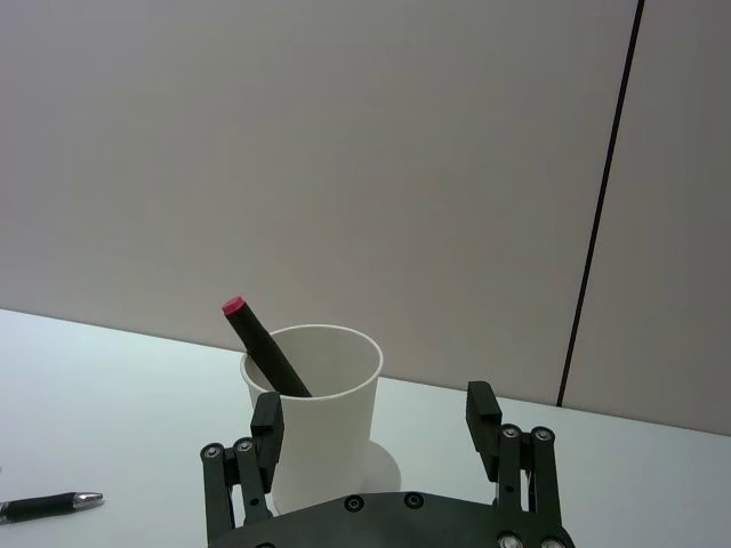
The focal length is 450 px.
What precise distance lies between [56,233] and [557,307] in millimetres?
548

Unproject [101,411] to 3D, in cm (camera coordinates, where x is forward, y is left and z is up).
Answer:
(40.8, 23.9, -12.6)

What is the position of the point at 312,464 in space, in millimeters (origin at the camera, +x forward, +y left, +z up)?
(270, 30, -115)

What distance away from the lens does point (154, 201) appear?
469mm

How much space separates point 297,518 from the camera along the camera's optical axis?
0.337 ft

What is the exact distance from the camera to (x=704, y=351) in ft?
1.246

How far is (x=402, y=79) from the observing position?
0.368 m

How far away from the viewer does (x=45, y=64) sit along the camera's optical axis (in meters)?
0.445

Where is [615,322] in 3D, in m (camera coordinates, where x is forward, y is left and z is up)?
(0.392, -0.221, -0.042)

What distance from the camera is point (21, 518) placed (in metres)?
0.301

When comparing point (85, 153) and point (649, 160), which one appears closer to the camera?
point (649, 160)

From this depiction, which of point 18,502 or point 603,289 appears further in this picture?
point 603,289

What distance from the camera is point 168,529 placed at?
0.300 metres

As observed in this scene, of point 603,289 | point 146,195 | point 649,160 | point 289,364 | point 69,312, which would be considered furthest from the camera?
point 69,312

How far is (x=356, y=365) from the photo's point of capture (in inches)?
12.31

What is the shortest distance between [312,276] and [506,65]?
0.254 meters

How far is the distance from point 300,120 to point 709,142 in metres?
0.321

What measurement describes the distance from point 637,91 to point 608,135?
34 mm

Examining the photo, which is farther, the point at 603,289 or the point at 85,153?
the point at 85,153

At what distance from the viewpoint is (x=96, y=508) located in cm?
31.5

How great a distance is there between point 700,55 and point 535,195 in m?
0.142

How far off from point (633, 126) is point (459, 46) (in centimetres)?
14.5

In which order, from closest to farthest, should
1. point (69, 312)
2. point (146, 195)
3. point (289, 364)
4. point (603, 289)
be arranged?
1. point (289, 364)
2. point (603, 289)
3. point (146, 195)
4. point (69, 312)
